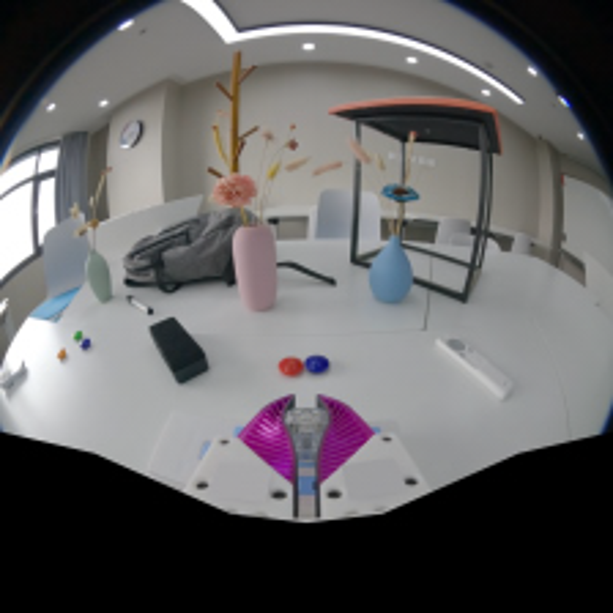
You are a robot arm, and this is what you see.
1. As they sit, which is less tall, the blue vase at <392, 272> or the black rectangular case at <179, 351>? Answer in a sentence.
It's the black rectangular case.
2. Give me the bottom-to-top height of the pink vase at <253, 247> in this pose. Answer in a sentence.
It stands 5.7 inches high.
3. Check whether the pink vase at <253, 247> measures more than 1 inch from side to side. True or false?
True
